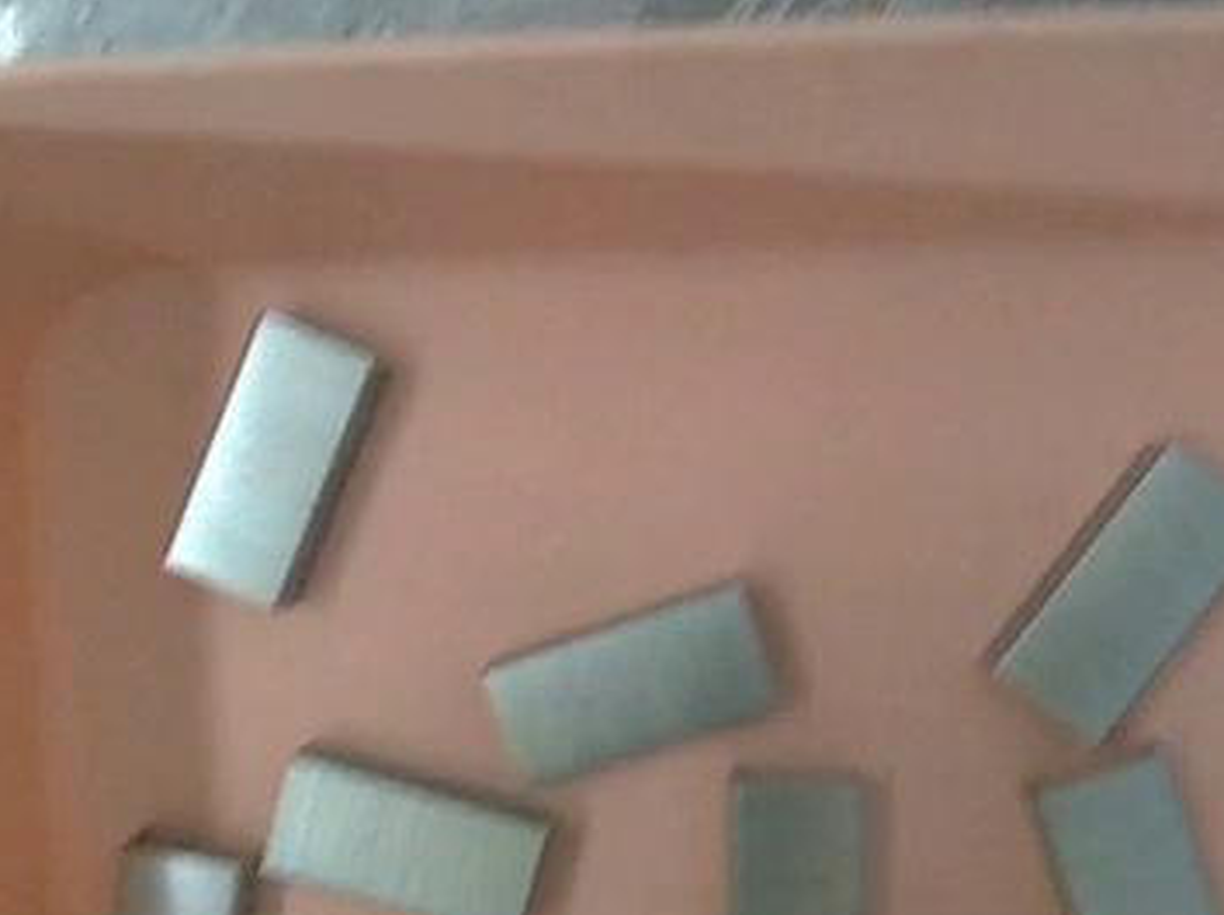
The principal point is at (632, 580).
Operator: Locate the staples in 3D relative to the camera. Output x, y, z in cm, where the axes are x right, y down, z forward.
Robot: (0.0, 1.0, 12.8)
